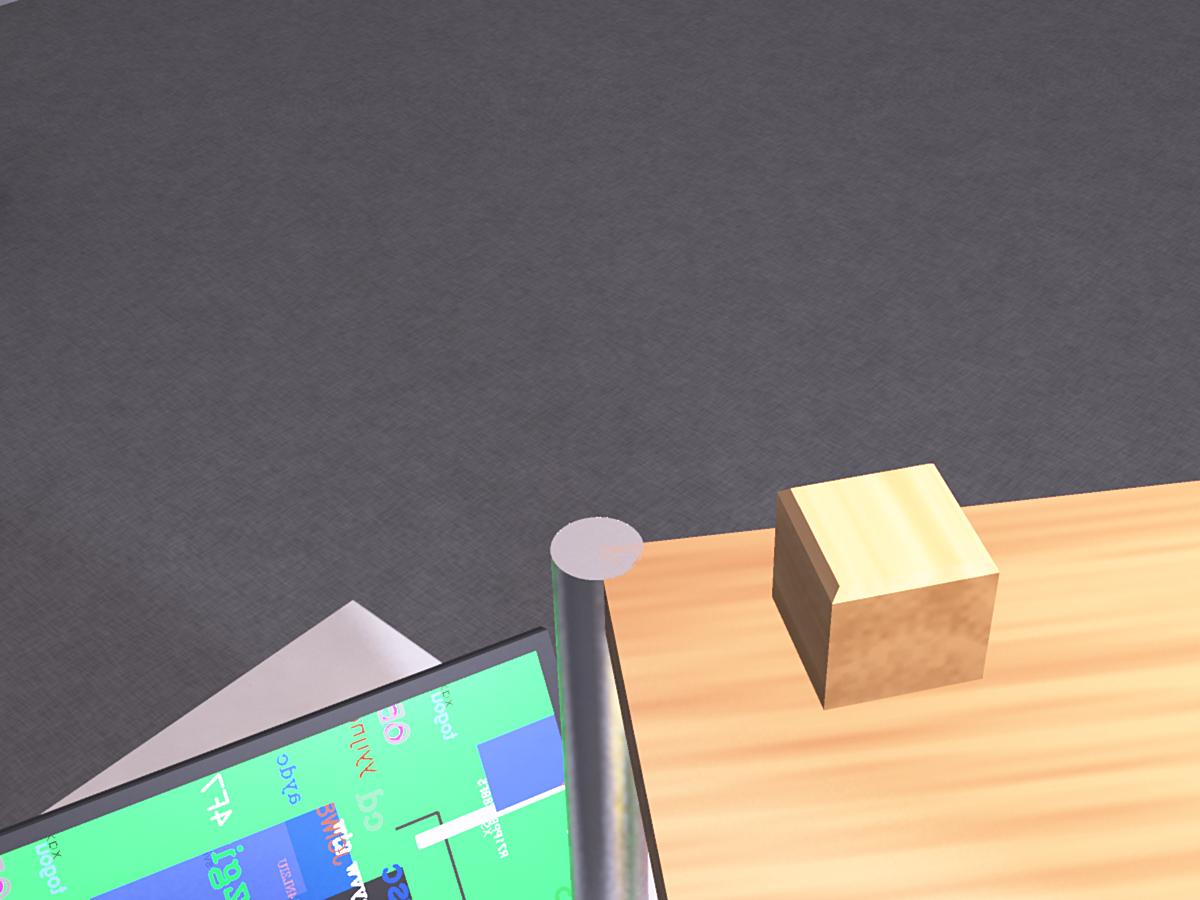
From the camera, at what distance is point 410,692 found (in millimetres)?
837

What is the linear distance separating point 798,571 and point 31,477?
7.210 feet

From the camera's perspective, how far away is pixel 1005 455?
227.7 cm

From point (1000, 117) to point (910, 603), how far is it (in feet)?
9.470

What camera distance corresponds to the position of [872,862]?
0.724 ft

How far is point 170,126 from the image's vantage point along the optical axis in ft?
9.953

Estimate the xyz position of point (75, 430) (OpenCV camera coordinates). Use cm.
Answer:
(-71.4, -2.7, 237.1)

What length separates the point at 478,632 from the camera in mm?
2050

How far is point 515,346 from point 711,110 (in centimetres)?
75.9

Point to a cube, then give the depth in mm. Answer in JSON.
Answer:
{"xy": [882, 585], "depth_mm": 227}

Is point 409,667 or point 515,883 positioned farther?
point 409,667

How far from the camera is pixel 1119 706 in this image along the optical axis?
0.787 feet

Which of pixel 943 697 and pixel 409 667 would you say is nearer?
pixel 943 697

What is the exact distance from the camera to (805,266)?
2.638 m

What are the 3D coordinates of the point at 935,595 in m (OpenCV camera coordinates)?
(0.044, 0.019, 0.230)

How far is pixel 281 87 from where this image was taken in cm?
313.6

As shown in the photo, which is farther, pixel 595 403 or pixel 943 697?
pixel 595 403

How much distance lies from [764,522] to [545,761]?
1344 millimetres
